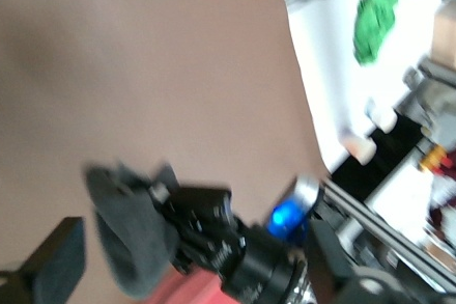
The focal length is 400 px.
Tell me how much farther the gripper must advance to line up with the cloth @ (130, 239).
about 14.7 cm

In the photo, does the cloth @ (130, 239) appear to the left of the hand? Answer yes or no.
yes

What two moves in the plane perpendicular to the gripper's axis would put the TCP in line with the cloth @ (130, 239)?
left: 6.3 cm, then down: 6.7 cm

